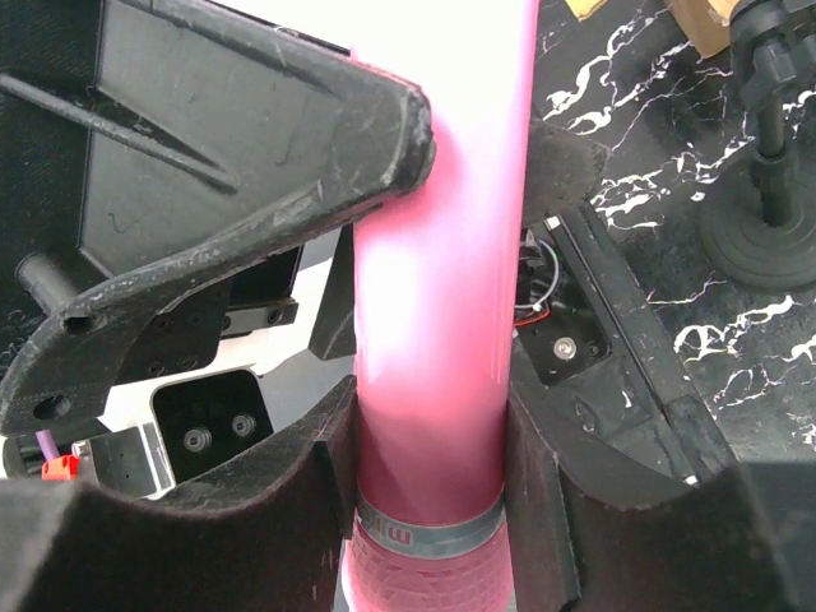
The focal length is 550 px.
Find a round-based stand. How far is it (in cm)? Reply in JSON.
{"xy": [787, 258], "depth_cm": 39.9}
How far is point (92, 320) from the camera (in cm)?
11.0
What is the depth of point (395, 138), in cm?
7.2
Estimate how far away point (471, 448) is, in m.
0.113
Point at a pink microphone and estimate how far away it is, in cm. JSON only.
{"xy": [437, 242], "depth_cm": 9.8}
